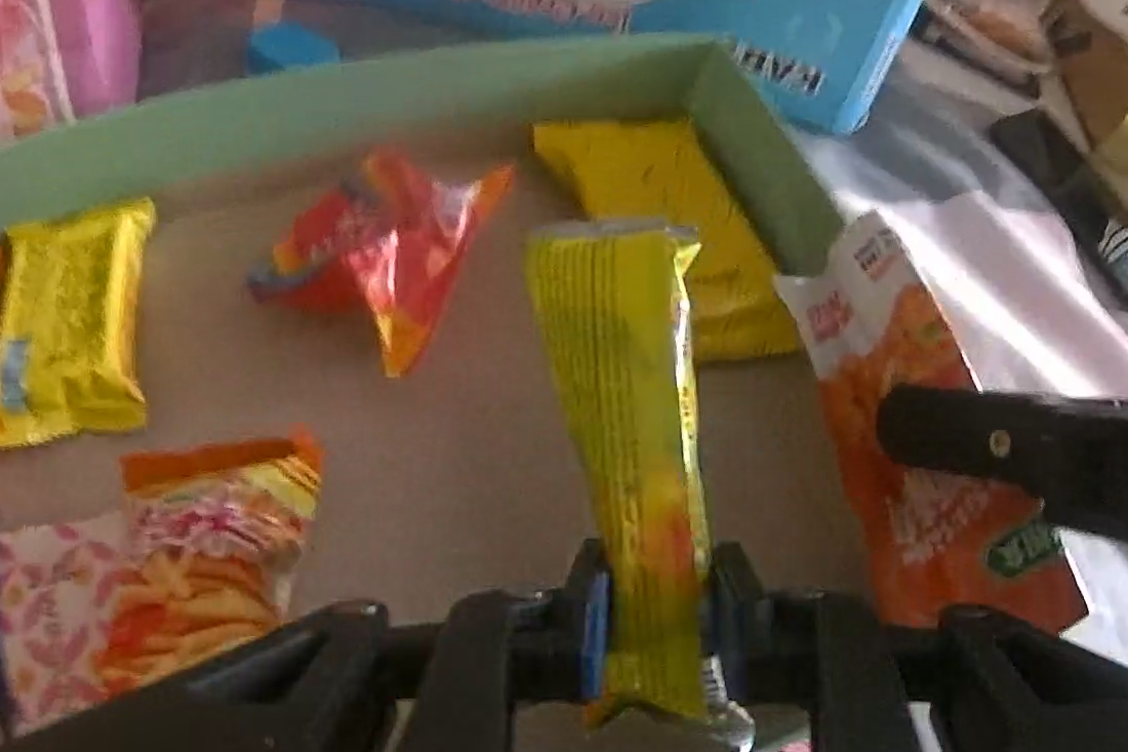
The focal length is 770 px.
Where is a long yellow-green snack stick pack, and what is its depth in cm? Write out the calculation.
Location: (638, 424)
Endpoints: (609, 222), (642, 711)
Apparent size = sqrt((642 - 609)^2 + (711 - 222)^2) = 490 px
True size: about 9.3 cm
Depth = focal length * true size / apparent size = 770 * 9.3 / 490 = 14.6 cm
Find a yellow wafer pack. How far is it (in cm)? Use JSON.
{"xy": [69, 323], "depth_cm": 19.4}
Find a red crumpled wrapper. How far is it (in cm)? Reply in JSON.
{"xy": [388, 251], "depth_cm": 21.8}
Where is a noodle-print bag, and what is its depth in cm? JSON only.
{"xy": [224, 549], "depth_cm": 15.3}
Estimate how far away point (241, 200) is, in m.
0.255
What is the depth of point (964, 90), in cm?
48.9
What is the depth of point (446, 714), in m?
0.070
